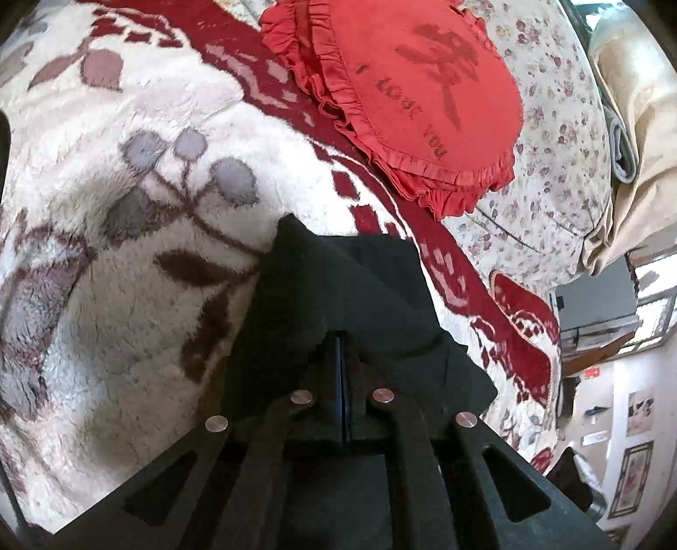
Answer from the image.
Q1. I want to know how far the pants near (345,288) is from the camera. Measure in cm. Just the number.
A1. 12.9

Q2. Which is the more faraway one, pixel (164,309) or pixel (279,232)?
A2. pixel (279,232)

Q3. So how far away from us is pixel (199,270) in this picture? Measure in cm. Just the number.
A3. 10.3

